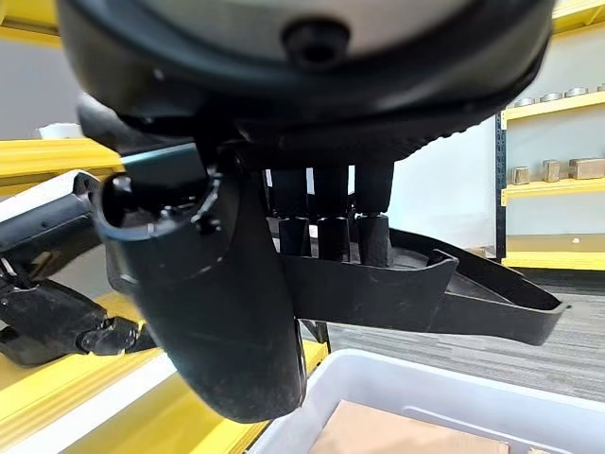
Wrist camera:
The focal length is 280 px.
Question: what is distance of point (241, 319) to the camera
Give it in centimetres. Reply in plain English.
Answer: In camera coordinates, point (241, 319) has a depth of 7.2 cm.

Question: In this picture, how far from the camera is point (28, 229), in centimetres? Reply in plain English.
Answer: From where the picture was taken, point (28, 229) is about 18.8 cm away.

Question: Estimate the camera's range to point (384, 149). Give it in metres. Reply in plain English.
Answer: The range from the camera to point (384, 149) is 0.069 m.

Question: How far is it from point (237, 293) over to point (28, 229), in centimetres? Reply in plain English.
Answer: Between point (237, 293) and point (28, 229), the distance is 20.4 cm.

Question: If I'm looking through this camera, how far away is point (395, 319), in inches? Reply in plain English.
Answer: In this image, the depth of point (395, 319) is roughly 4.3 in.

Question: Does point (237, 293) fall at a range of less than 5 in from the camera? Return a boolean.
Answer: true

